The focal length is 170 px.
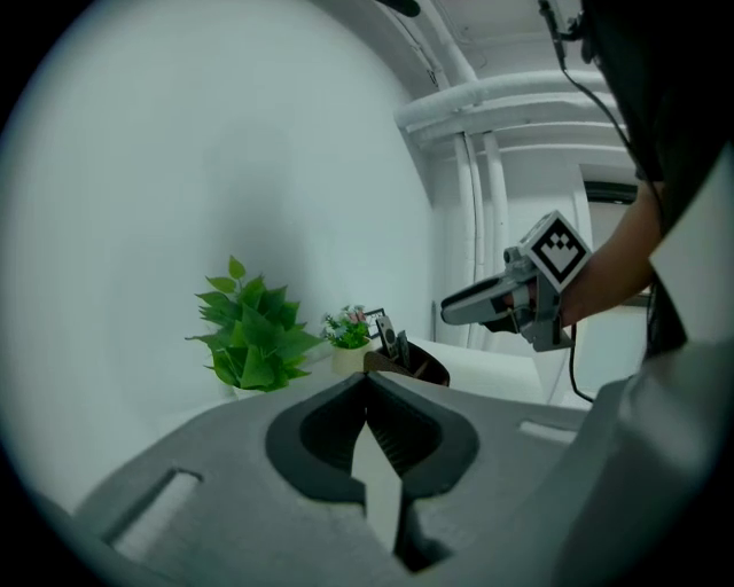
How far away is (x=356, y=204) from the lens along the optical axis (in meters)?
0.629

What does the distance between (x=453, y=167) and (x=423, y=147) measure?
289 mm

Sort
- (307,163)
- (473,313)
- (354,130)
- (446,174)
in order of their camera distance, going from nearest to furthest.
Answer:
(473,313) < (307,163) < (354,130) < (446,174)

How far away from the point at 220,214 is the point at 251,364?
33.6cm

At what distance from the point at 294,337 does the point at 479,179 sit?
1.294 metres

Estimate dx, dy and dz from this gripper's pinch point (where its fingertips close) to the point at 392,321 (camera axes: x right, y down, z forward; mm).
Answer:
(135, 111, 784)

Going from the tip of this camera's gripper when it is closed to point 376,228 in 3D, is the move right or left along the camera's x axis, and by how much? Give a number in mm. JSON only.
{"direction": "right", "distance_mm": 41}

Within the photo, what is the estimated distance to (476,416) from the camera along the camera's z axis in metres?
0.049

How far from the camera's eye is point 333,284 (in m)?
0.576

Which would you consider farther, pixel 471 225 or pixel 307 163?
pixel 471 225

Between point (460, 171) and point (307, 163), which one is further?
point (460, 171)

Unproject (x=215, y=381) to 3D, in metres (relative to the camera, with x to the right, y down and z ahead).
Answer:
(-0.347, 0.210, 0.297)

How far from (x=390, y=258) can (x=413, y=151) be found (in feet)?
2.797

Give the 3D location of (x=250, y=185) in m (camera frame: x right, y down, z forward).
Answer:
(-0.282, -0.259, 0.341)

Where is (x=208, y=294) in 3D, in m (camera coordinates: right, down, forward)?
(-0.313, 0.008, 0.275)

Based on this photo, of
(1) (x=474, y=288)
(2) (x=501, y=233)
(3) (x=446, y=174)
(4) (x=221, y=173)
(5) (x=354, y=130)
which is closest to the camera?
(1) (x=474, y=288)

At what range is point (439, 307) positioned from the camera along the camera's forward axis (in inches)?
53.36

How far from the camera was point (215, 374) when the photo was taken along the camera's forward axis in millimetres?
296

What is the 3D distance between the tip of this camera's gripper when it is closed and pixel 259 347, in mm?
227

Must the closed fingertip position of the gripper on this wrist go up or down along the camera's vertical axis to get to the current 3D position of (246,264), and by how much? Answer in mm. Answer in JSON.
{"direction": "up", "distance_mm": 115}

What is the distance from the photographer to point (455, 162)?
1073 mm

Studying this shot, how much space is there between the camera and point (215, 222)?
29.5 centimetres

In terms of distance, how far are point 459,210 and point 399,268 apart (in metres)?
0.743

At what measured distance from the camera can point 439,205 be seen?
1.224 m

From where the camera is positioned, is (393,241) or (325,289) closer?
(325,289)

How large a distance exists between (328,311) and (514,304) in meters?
0.502

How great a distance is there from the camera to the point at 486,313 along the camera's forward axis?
18.4 cm
